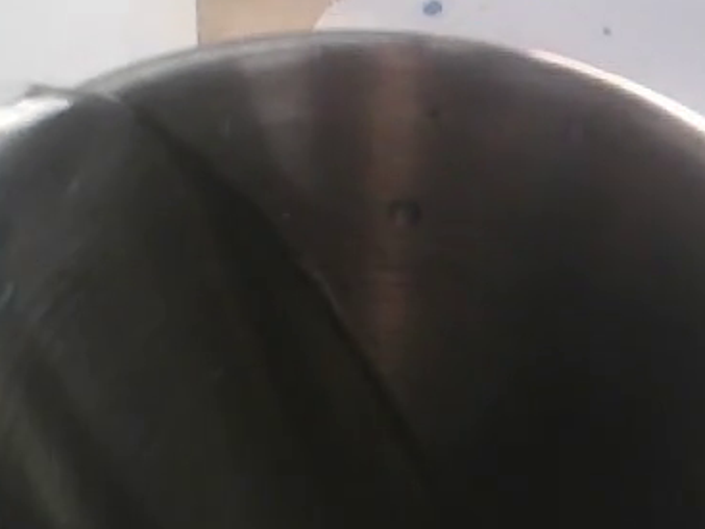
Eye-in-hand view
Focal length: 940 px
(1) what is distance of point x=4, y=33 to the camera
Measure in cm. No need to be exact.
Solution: 41 centimeters
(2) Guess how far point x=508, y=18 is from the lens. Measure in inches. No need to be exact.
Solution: 20 inches
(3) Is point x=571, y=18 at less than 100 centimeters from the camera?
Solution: yes
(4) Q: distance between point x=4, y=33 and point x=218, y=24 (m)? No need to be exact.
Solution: 0.19 meters
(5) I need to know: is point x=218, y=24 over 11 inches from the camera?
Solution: yes
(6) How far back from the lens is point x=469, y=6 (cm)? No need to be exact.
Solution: 52 centimeters
